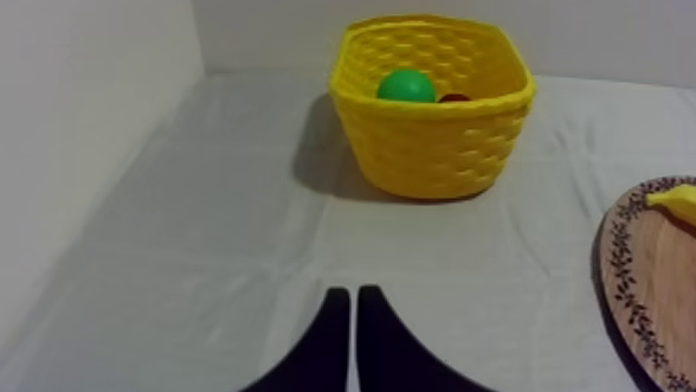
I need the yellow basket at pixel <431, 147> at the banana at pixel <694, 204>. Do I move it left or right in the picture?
right
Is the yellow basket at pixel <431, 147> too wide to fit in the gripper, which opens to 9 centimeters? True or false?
true
